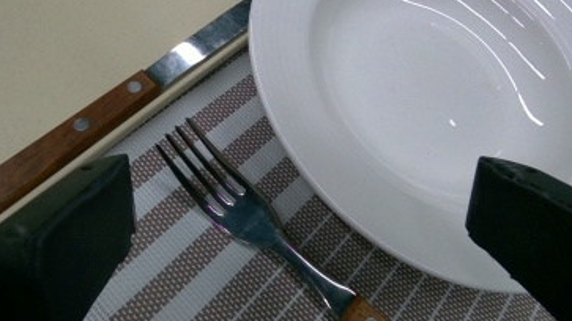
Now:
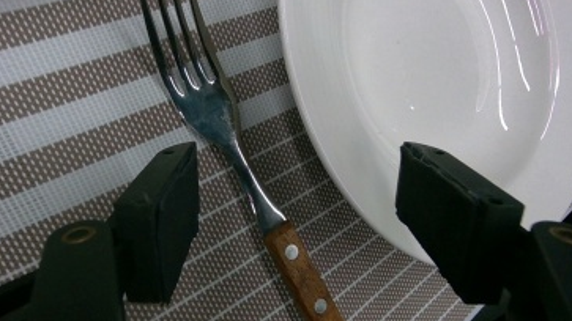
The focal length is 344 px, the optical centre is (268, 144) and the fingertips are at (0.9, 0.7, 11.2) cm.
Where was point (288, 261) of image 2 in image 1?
out of view
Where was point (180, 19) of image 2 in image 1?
[197, 156]
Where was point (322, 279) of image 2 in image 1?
out of view
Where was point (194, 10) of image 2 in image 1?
[206, 144]
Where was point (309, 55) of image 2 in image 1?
[312, 144]
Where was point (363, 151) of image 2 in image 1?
[394, 203]
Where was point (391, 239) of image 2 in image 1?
[470, 284]
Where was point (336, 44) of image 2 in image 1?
[333, 122]
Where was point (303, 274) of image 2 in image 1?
out of view
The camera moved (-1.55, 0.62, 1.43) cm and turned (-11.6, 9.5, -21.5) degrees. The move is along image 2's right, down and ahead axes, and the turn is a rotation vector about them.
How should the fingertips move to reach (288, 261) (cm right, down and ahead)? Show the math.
In image 1: out of view, so can't triangulate
Depth ≈ 13.6 cm
Right of the camera = (x − centre x) × depth / focal length = (288 − 268) × 13.6 / 344 = 0.8 cm
Down from the camera = (y − centre y) × depth / focal length = (261 − 144) × 13.6 / 344 = 4.6 cm
Offset = (right, down, depth) − fingertips = (0.8, 4.6, 13.6) − (0.9, 0.7, 11.2) = (-0.1, 3.9, 2.4) cm
Between the fingers? no
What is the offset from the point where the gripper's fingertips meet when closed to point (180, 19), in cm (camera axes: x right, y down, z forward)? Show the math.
In image 1: (197, 156)
Lens distortion: small
Corrected for the turn = (197, 156) rotated by (11.6, -9.5, 21.5) degrees = (148, 46)
Disparity in x = 148 − 180 = -32 px
Pixels from centre = 148 − 268 = -120 px
Depth = (focal length × move right − pixels from centre × move ahead) / disparity = (344 × (-1.55) − (-120) × 1.43) / (-32) = (-533.2 − (-171.6)) / (-32) = -361.6 / (-32) = 11.3 cm
Right of the camera = (x − centre x) × depth / focal length = (180 − 268) × 11.3 / 344 = -2.9 cm
Down from the camera = (y − centre y) × depth / focal length = (19 − 144) × 11.3 / 344 = -4.1 cm
Offset = (right, down, depth) − fingertips = (-2.9, -4.1, 11.3) − (0.9, 0.7, 11.2) = (-3.8, -4.8, 0.1) cm
Between the fingers? no
